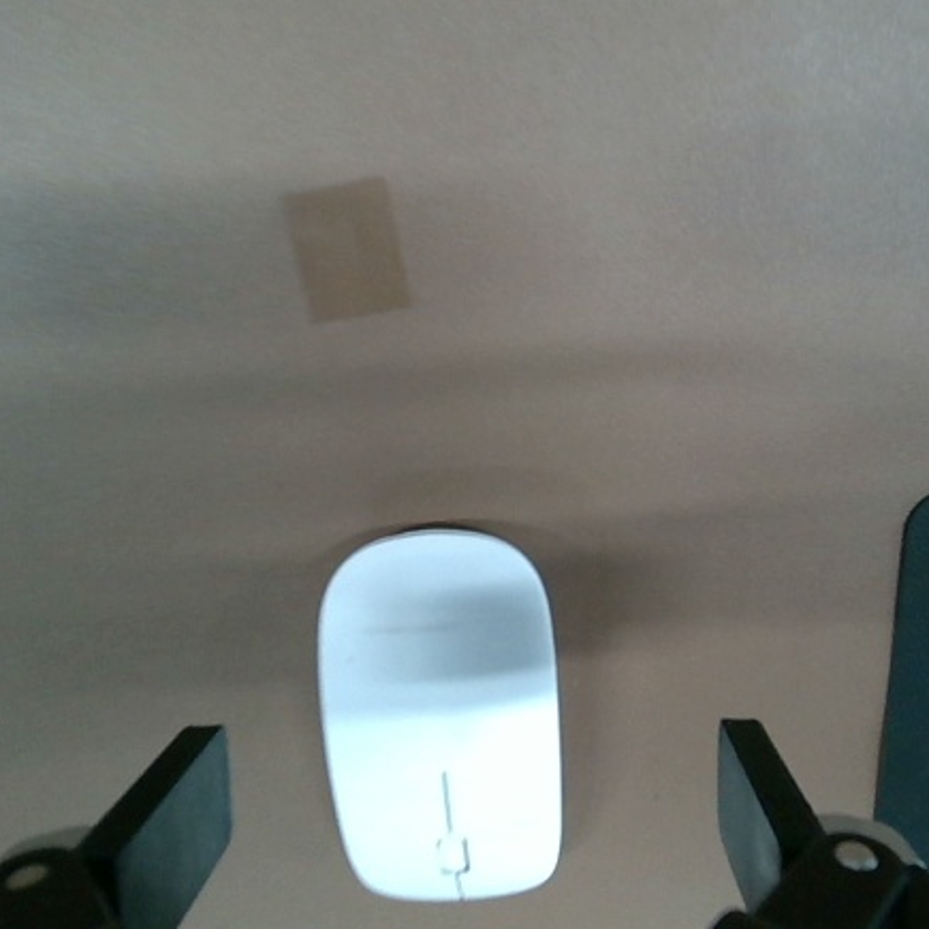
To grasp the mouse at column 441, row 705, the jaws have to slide left.
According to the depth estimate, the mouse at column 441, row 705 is 20.8 cm from the camera.
